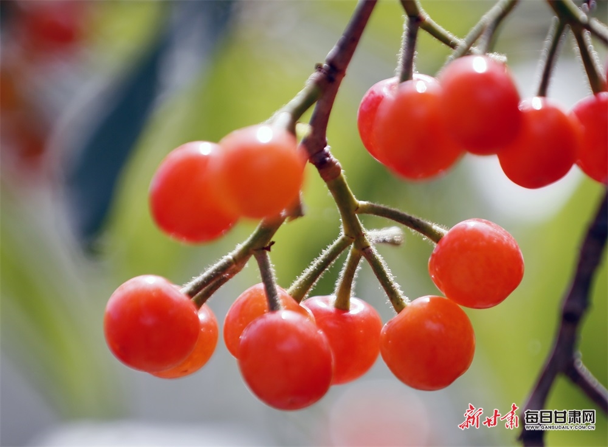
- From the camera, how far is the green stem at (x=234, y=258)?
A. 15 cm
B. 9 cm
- B. 9 cm
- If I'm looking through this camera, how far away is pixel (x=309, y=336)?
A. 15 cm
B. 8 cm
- B. 8 cm
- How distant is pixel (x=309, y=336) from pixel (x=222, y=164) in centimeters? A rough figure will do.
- 2 cm.
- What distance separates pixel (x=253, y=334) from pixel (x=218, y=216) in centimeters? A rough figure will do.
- 1 cm.
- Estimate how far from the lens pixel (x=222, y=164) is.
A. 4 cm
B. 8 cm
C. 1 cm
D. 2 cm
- B. 8 cm
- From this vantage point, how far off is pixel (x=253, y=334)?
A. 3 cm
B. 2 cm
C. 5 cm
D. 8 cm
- D. 8 cm
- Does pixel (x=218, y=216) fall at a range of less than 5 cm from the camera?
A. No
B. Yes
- A. No
